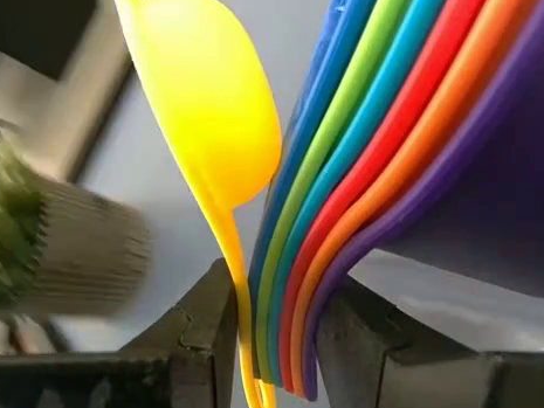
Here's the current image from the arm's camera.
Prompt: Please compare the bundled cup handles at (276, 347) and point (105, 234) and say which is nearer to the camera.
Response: The bundled cup handles at (276, 347)

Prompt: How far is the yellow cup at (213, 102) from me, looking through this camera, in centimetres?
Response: 8.6 centimetres

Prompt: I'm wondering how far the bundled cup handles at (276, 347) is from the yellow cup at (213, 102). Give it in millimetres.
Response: 62 millimetres

